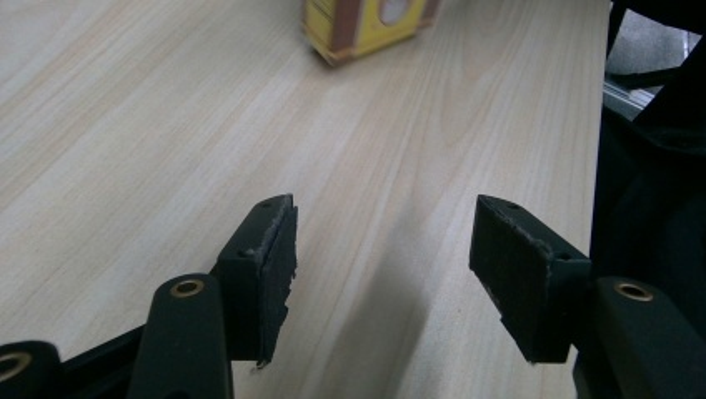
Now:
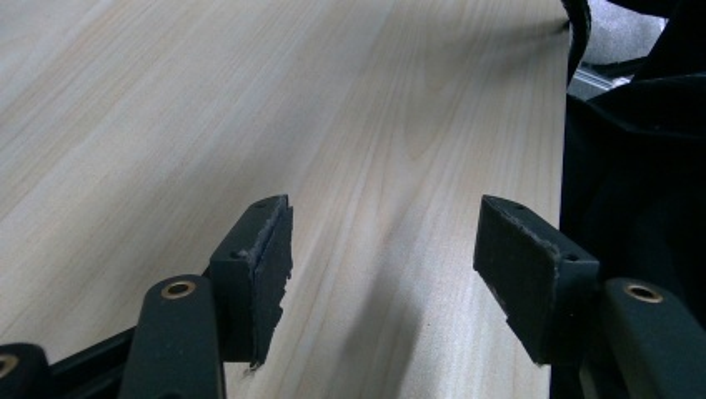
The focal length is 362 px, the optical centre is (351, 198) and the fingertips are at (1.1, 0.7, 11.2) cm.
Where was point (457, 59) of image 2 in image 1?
[495, 48]
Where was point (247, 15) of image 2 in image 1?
out of view
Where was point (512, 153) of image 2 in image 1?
[547, 146]
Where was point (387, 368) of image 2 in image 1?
[391, 363]
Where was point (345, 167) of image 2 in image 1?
[380, 150]
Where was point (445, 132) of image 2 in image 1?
[481, 120]
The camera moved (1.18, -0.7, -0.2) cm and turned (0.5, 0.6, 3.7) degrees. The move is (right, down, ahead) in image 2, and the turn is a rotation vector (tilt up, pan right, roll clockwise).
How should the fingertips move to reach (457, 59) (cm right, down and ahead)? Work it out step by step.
In image 1: (495, 48)
Lens distortion: small
With the camera's turn undone = (495, 48) rotated by (-0.5, -0.6, -3.7) degrees = (480, 43)
Disparity in x = 480 - 457 = 23 px
Pixels from centre = 480 - 351 = 129 px
Depth = (focal length * move right - pixels from centre * move ahead) / disparity = (362 * 1.18 - 129 * (-0.2)) / 23 = (427.16 - (-25.8)) / 23 = 452.96 / 23 = 19.7 cm
Right of the camera = (x - centre x) * depth / focal length = (457 - 351) * 19.7 / 362 = 5.8 cm
Down from the camera = (y - centre y) * depth / focal length = (59 - 198) * 19.7 / 362 = -7.6 cm
Offset = (right, down, depth) - fingertips = (5.8, -7.6, 19.7) - (1.1, 0.7, 11.2) = (4.7, -8.3, 8.5) cm
Between the fingers? no
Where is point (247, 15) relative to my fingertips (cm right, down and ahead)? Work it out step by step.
In image 1: out of view, so can't triangulate
Depth ~ 18.0 cm
Right of the camera = (x - centre x) * depth / focal length = (247 - 351) * 18.0 / 362 = -5.2 cm
Down from the camera = (y - centre y) * depth / focal length = (15 - 198) * 18.0 / 362 = -9.1 cm
Offset = (right, down, depth) - fingertips = (-5.2, -9.1, 18.0) - (1.1, 0.7, 11.2) = (-6.3, -9.8, 6.8) cm
Between the fingers? no
